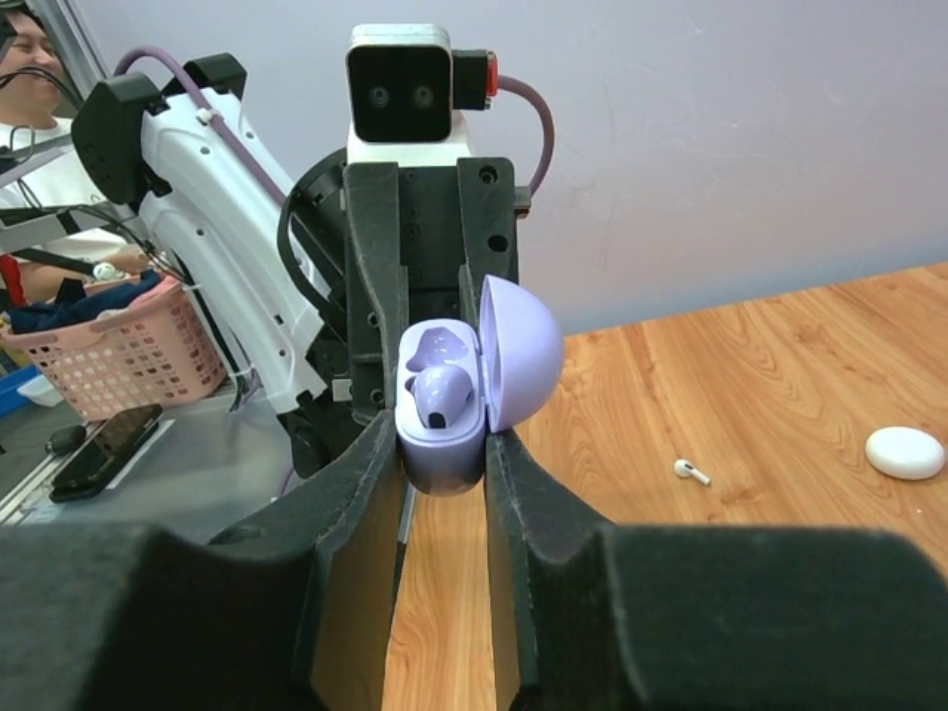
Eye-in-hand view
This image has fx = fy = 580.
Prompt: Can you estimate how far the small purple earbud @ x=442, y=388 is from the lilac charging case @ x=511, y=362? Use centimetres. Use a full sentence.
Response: The segment joining the lilac charging case @ x=511, y=362 and the small purple earbud @ x=442, y=388 has a length of 1.6 cm.

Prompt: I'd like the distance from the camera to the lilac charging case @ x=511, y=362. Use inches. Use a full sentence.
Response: The distance from the camera to the lilac charging case @ x=511, y=362 is 4.8 in.

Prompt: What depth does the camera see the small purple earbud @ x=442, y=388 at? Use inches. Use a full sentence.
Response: From the viewpoint of this photo, the small purple earbud @ x=442, y=388 is 4.9 in away.

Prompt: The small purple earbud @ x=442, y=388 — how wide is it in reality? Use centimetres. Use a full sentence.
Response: To grasp the small purple earbud @ x=442, y=388, the gripper must open about 1.3 cm.

